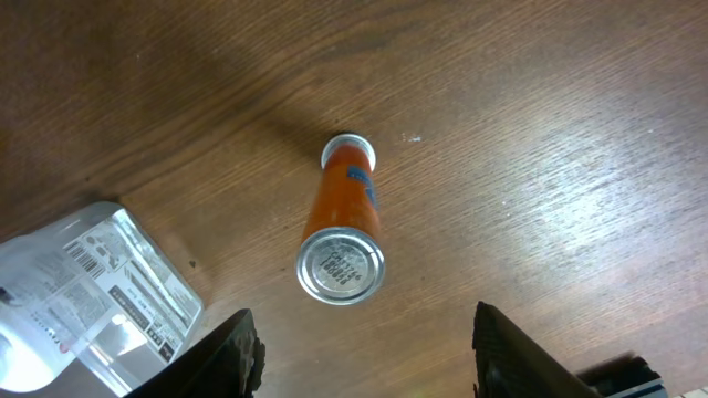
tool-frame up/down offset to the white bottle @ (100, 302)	Down by 6 centimeters
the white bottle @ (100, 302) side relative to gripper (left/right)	Left
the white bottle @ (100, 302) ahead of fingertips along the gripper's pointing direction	8 centimeters
